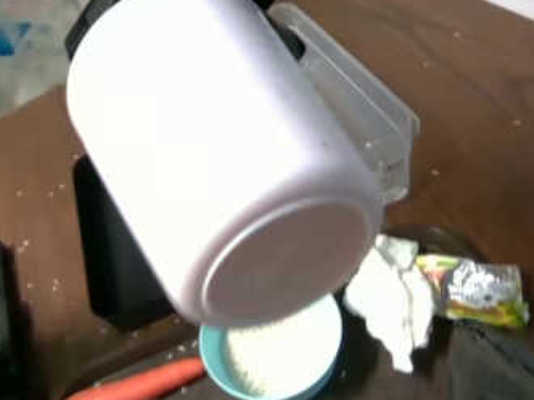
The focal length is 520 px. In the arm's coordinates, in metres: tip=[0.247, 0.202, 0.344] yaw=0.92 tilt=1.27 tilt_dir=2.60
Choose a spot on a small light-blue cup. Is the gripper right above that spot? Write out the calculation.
Small light-blue cup: pixel (330, 323)
Spot straight below the gripper: below the image
Gap right in the image ≈ 0.002 m
Gap up in the image ≈ 0.187 m
Image right, in the arm's axes = (cos(yaw), sin(yaw)) = (cos(0.92), sin(0.92)) = (0.606, 0.796)
Image up, in the arm's axes = (-sin(yaw), cos(yaw)) = (-0.796, 0.606)
Move = gap right × image right + gap up × image up = 0.002 × (0.606, 0.796) + 0.187 × (-0.796, 0.606) = (-0.148, 0.115) m
Goal = tip + move = (0.247, 0.202) + (-0.148, 0.115) = (0.099, 0.317) m
Distance to move = √((-0.148)² + 0.115²) = 0.187 m
Lined up (within 0.02 m)? 0.187 ≥ 0.02, so no
